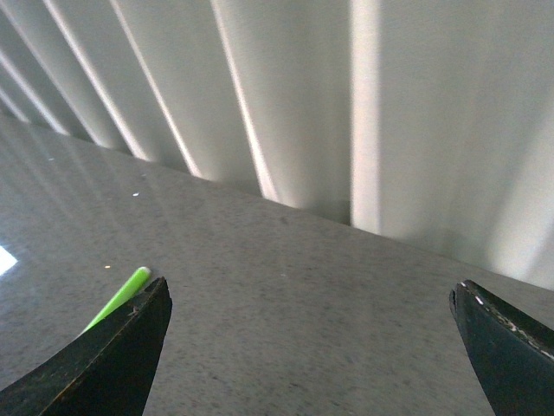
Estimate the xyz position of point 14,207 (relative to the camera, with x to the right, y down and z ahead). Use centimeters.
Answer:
(-46.9, -0.8, 60.8)

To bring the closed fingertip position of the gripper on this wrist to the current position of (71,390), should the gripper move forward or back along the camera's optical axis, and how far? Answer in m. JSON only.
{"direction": "back", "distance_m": 0.040}

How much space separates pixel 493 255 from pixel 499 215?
53 millimetres

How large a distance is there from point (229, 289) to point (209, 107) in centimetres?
24.5

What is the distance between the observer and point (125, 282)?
437mm

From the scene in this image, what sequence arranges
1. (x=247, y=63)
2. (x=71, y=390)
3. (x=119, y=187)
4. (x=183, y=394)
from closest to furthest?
(x=71, y=390), (x=183, y=394), (x=247, y=63), (x=119, y=187)

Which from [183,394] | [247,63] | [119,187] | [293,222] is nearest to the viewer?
[183,394]

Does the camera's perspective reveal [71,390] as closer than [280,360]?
Yes

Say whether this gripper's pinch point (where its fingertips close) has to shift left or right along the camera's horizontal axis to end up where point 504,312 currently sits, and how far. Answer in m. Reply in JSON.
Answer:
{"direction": "right", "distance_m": 0.045}

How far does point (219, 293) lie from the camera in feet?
1.318

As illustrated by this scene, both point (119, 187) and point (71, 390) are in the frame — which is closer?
point (71, 390)

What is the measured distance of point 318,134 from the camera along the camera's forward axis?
1.420 ft

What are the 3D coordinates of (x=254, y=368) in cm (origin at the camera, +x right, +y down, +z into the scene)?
(-2.3, 15.1, 33.2)

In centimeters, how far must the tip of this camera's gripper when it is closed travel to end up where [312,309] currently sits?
28.1

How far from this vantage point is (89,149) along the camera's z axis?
0.707 metres

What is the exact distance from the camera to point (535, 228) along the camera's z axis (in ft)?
0.995

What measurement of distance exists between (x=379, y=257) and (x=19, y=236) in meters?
0.551

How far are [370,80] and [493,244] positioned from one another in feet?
0.763

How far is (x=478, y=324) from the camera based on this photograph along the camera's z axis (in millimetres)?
87

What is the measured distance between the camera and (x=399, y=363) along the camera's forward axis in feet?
1.025

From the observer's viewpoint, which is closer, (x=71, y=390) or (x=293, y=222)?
(x=71, y=390)

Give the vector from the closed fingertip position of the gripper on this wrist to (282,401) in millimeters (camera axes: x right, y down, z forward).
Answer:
(-3, 147, 207)

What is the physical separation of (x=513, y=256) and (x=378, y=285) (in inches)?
5.36

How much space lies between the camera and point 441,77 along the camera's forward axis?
281 millimetres

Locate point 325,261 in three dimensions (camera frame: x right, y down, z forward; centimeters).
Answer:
(5.7, 5.8, 41.1)

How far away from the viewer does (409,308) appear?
1.144 feet

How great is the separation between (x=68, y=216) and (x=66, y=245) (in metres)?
0.070
